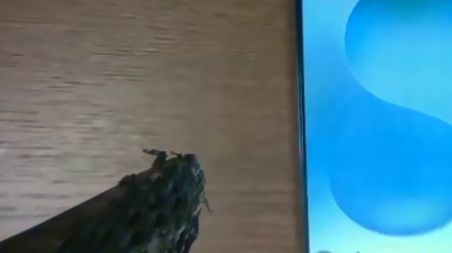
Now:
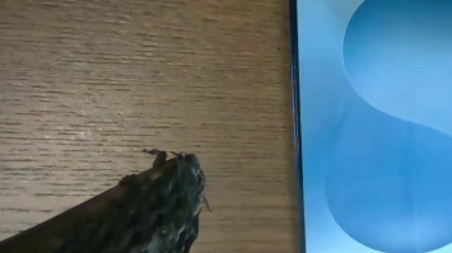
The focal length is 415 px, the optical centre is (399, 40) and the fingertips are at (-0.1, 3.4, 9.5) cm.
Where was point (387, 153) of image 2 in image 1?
[386, 138]
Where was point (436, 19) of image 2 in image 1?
[430, 13]
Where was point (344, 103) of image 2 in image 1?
[346, 90]
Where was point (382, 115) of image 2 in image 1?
[381, 102]
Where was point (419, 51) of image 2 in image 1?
[414, 42]
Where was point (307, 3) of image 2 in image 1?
out of view
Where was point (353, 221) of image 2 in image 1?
[353, 203]
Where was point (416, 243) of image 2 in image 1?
[413, 225]
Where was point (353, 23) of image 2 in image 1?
[353, 16]
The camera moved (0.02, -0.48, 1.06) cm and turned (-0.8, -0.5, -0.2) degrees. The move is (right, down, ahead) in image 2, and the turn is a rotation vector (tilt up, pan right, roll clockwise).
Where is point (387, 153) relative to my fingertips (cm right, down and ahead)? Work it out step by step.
Same point in image 1: (386, 138)
Lens distortion: small
Corrected for the turn = (386, 138) rotated by (0.8, 0.5, 0.2) degrees = (389, 132)
Shift in y = 132 - 153 = -21 px
Pixels from centre = 132 - 40 = 92 px
Depth = (focal length * move down - pixels from centre * move ahead) / shift = (415 * (-0.48) - 92 * 1.06) / (-21) = (-199.2 - 97.52) / (-21) = -296.72 / (-21) = 14.1 cm
Right of the camera = (x - centre x) * depth / focal length = (387 - 399) * 14.1 / 415 = -0.4 cm
Down from the camera = (y - centre y) * depth / focal length = (153 - 40) * 14.1 / 415 = 3.8 cm
From the fingertips = (right, down, depth) - fingertips = (-0.4, 3.8, 14.1) - (-0.1, 3.4, 9.5) = (-0.3, 0.4, 4.6) cm
Between the fingers? no
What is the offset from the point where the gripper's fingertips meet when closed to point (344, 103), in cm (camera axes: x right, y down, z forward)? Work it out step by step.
Same point in image 1: (346, 90)
Lens distortion: small
Corrected for the turn = (346, 90) rotated by (0.8, 0.5, 0.2) degrees = (350, 84)
Shift in y = 84 - 103 = -19 px
Pixels from centre = 84 - 40 = 44 px
Depth = (focal length * move down - pixels from centre * move ahead) / shift = (415 * (-0.48) - 44 * 1.06) / (-19) = (-199.2 - 46.64) / (-19) = -245.84 / (-19) = 12.9 cm
Right of the camera = (x - centre x) * depth / focal length = (344 - 399) * 12.9 / 415 = -1.7 cm
Down from the camera = (y - centre y) * depth / focal length = (103 - 40) * 12.9 / 415 = 2.0 cm
From the fingertips = (right, down, depth) - fingertips = (-1.7, 2.0, 12.9) - (-0.1, 3.4, 9.5) = (-1.6, -1.4, 3.4) cm
Between the fingers? no
